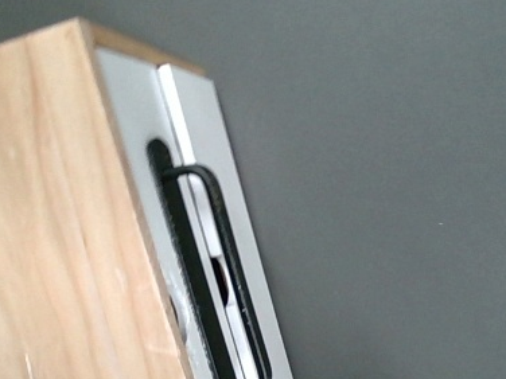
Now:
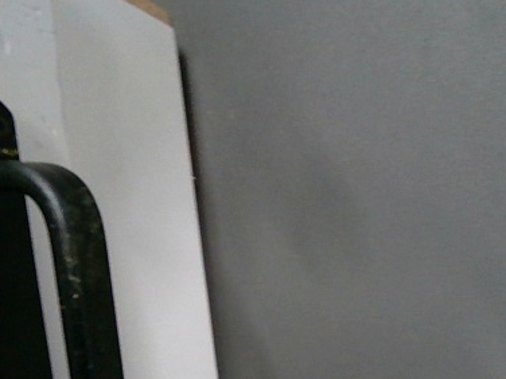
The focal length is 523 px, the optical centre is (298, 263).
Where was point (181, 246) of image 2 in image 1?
[237, 202]
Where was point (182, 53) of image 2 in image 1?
[215, 92]
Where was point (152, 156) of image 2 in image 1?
[219, 154]
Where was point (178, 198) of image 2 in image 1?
[231, 176]
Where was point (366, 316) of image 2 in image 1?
[345, 226]
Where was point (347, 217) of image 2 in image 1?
[326, 172]
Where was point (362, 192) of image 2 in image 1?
[332, 158]
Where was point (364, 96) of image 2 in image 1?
[325, 105]
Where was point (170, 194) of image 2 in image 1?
[228, 174]
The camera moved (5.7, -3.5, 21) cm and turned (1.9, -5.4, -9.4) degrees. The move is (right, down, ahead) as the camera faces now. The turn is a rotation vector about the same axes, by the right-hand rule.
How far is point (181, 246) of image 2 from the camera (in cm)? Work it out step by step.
Same point in image 1: (237, 202)
Lens distortion: small
With the camera's turn undone = (237, 202) rotated by (-1.9, 5.4, 9.4) degrees = (296, 215)
Parallax in x = 296 - 181 = 115 px
Pixels from centre = 296 - 298 = -2 px
Depth = (focal length × move right - pixels from centre × move ahead) / parallax = (523 × 5.7 - (-2) × 21) / 115 = (2981.1 - (-42)) / 115 = 3023.1 / 115 = 26.3 cm
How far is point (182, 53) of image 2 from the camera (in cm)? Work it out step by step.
Same point in image 1: (215, 92)
Lens distortion: small
With the camera's turn undone = (215, 92) rotated by (-1.9, 5.4, 9.4) degrees = (292, 105)
Parallax in x = 292 - 182 = 110 px
Pixels from centre = 292 - 298 = -6 px
Depth = (focal length × move right - pixels from centre × move ahead) / parallax = (523 × 5.7 - (-6) × 21) / 110 = (2981.1 - (-126)) / 110 = 3107.1 / 110 = 28.2 cm
